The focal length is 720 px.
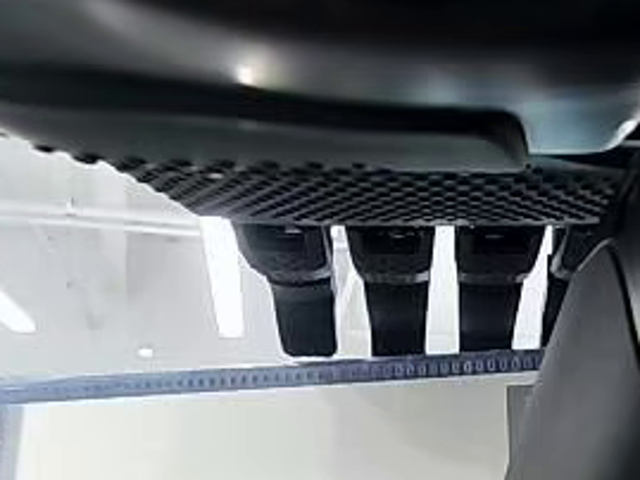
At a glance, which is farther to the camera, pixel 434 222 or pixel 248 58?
pixel 434 222

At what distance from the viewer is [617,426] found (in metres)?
0.052

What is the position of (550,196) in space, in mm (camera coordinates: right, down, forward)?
(25, -5, 79)

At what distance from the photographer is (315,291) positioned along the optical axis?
0.457 ft

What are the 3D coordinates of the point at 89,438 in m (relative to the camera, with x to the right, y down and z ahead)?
(-0.043, 0.039, 0.146)

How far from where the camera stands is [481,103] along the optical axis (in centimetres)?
5.6

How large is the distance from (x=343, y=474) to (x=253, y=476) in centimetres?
1.7

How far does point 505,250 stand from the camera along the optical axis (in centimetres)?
11.9

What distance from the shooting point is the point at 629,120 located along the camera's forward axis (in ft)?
0.184

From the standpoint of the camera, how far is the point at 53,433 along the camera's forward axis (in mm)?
149

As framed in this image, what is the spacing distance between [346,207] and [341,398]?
52 mm

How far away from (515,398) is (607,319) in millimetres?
71

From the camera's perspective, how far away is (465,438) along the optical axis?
0.400 ft

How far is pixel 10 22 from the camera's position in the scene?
58 mm

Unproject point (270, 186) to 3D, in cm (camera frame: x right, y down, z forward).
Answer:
(-0.5, -0.6, 8.6)

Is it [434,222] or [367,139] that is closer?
[367,139]

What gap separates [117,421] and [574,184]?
105 mm

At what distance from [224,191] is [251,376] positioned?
0.061 meters

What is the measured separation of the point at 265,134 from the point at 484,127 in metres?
0.018

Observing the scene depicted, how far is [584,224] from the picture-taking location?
95 millimetres
